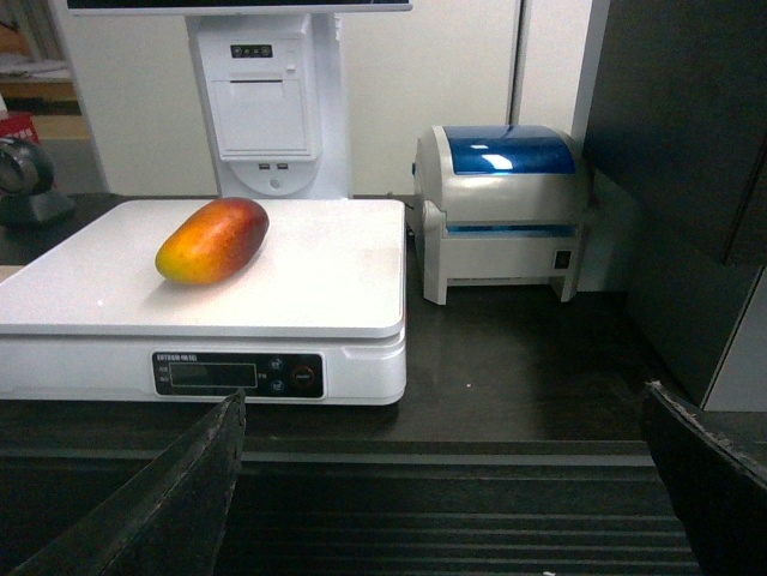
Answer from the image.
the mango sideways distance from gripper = left by 15.6 cm
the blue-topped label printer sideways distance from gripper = right by 9.7 cm
